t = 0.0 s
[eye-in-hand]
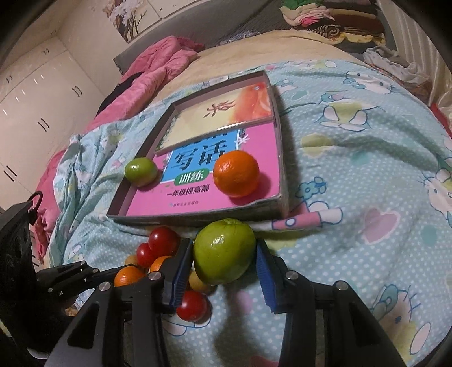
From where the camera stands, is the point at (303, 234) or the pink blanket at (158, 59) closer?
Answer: The point at (303, 234)
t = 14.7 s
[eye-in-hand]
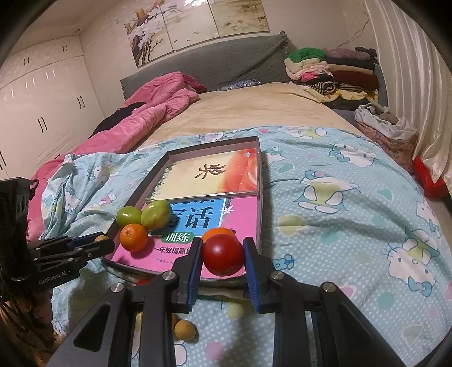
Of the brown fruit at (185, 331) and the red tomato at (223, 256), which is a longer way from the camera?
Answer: The brown fruit
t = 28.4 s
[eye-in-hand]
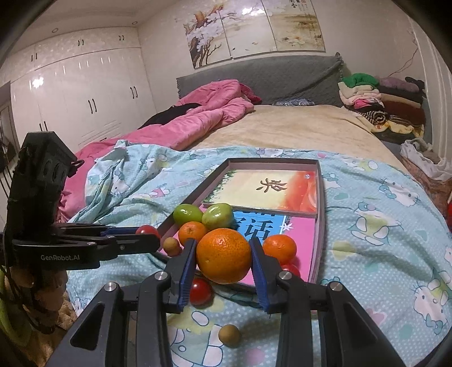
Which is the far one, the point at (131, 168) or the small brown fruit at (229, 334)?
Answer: The point at (131, 168)
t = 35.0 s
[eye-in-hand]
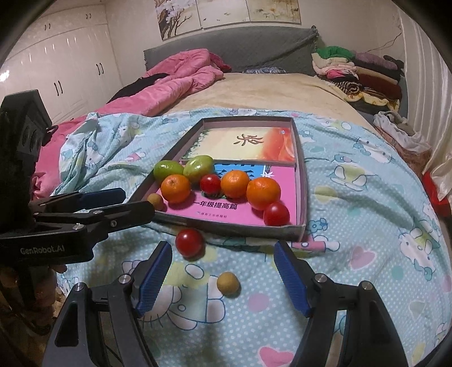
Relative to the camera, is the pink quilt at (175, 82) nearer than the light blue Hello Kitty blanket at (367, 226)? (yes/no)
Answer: No
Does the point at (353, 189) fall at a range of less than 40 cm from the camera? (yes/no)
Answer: Yes
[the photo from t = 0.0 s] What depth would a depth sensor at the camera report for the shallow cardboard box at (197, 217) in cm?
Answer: 13.7 cm
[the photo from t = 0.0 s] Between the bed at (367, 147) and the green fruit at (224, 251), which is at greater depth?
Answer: The bed
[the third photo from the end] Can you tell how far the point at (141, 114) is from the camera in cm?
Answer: 73.9 cm
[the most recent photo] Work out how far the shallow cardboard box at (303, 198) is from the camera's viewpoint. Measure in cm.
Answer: 18.0 cm
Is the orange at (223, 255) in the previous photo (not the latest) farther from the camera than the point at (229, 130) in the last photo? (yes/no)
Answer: No
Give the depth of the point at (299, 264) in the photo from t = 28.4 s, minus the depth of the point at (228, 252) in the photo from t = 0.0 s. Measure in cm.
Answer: 8.1 cm
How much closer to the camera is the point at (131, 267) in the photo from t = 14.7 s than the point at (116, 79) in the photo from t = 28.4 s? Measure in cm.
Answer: 158.8 cm
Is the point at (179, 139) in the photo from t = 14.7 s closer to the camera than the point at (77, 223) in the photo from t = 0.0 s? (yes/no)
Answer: No
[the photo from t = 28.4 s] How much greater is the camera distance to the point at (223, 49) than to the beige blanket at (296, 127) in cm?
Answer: 95.6 cm
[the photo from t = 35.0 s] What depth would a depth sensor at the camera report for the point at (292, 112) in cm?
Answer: 41.8 cm
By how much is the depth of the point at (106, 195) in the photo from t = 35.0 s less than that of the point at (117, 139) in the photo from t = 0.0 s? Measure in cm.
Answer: 28.8 cm
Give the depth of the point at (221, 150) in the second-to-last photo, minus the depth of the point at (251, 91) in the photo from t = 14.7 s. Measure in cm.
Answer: -55.6 cm
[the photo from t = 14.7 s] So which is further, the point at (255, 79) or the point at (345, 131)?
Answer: The point at (255, 79)
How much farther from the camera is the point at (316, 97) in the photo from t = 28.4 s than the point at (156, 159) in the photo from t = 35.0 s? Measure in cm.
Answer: 111.6 cm
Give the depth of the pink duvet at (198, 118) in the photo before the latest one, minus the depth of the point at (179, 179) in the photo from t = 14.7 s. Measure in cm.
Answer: 48.9 cm
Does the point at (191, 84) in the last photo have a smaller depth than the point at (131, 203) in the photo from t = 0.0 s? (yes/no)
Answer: No
